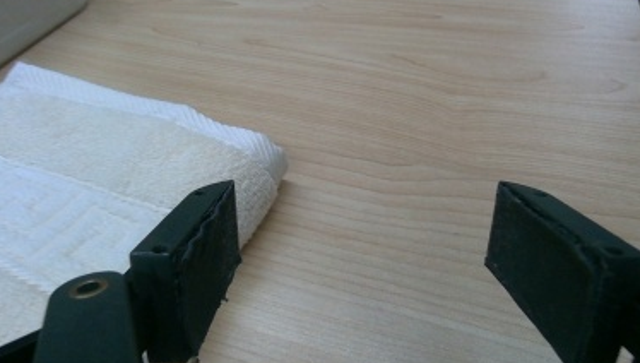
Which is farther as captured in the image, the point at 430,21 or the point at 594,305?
the point at 430,21

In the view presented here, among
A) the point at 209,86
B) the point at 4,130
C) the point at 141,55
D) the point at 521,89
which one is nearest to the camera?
the point at 4,130

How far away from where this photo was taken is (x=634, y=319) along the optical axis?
6.3 cm

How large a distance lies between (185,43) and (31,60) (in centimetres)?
13.0

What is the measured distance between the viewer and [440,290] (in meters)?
0.15

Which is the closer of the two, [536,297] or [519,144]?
[536,297]

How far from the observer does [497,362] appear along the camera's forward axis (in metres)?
0.13

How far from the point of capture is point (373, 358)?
0.14 meters

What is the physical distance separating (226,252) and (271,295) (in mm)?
73

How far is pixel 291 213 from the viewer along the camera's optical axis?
18.2 cm

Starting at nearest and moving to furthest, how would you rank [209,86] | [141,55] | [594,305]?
[594,305] < [209,86] < [141,55]

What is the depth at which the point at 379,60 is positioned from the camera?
0.828 feet

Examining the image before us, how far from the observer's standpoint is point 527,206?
0.08 m

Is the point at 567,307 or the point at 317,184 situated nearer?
the point at 567,307

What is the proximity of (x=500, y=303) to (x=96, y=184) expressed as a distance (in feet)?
0.56

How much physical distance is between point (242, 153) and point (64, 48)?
0.26m

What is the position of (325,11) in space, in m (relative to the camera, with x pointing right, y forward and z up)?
(0.005, 0.304, 0.140)

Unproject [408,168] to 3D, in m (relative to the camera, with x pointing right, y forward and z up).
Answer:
(0.046, 0.191, 0.007)

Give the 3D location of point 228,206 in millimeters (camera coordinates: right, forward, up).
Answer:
(-23, 93, -6)

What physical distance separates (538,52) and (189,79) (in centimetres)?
23.8

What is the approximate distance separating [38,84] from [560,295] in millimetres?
243

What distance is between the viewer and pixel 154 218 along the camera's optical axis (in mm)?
144

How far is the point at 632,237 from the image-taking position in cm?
15.3
